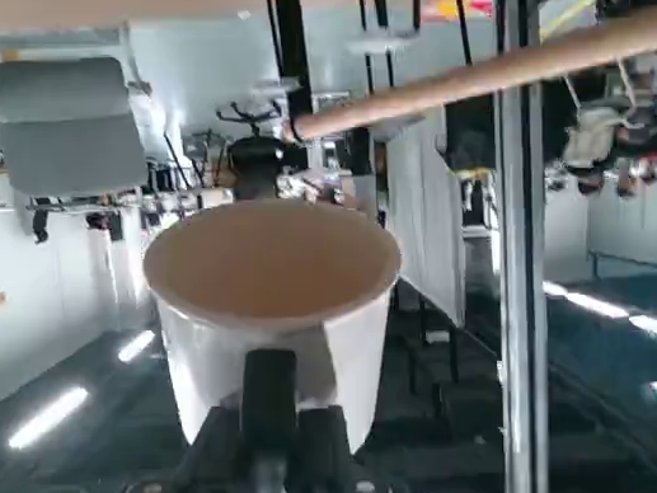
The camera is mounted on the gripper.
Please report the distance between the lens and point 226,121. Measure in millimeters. About 4736 millimeters.
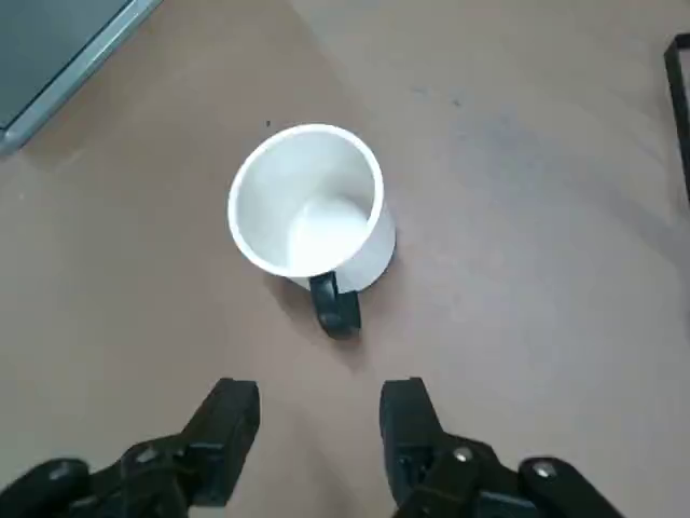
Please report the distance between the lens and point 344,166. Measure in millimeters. About 283 millimeters.
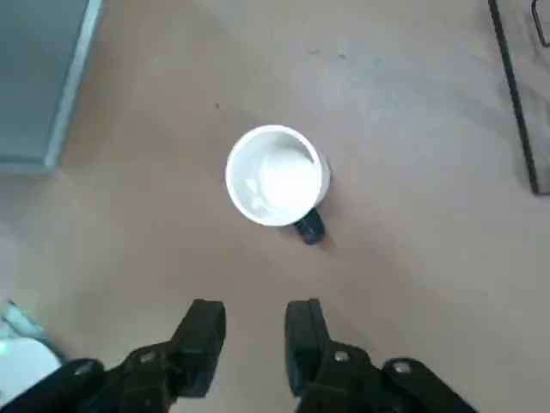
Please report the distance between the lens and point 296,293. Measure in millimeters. About 412 millimeters.
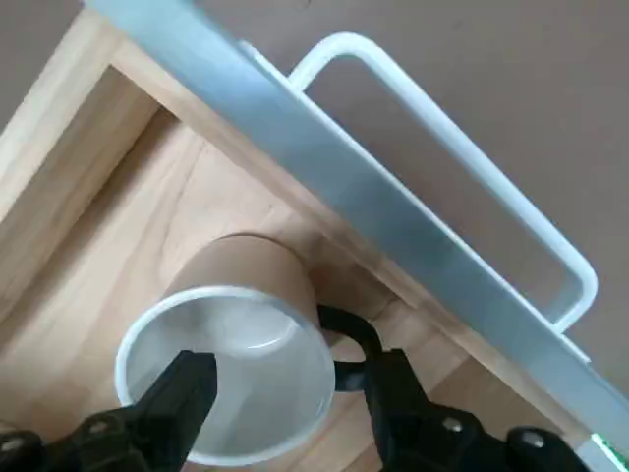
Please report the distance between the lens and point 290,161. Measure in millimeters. About 97 millimeters.
